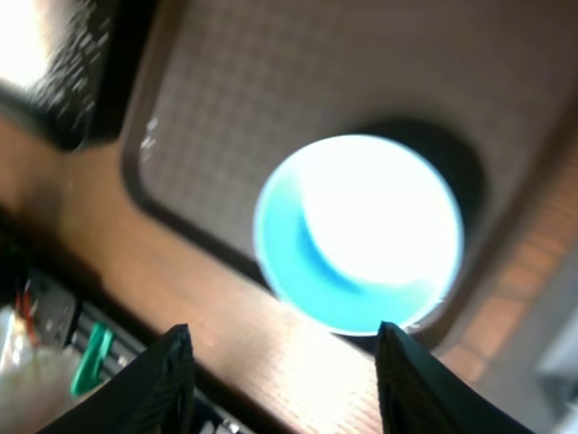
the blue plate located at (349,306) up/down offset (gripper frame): Down 9.8 centimeters.
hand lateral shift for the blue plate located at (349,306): Right 4.8 centimeters.
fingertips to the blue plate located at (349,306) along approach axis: 14.4 centimeters.
